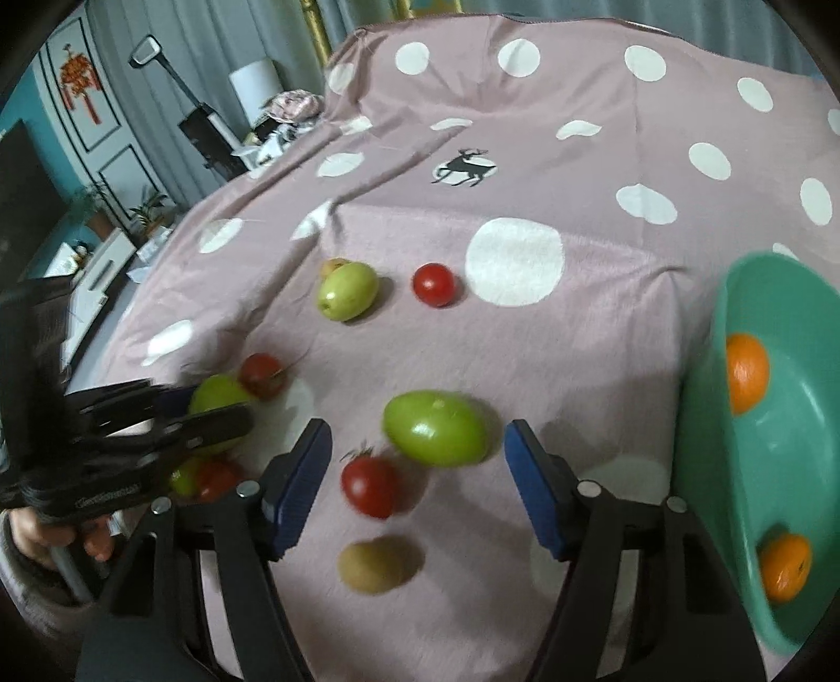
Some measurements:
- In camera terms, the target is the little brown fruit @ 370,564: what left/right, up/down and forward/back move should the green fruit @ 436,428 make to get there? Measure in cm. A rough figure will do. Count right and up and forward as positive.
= -3, -6, -2
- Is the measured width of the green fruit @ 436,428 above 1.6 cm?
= yes
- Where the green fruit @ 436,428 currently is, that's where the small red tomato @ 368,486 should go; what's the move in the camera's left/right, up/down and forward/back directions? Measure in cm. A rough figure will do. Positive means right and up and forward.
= 3, 3, 0
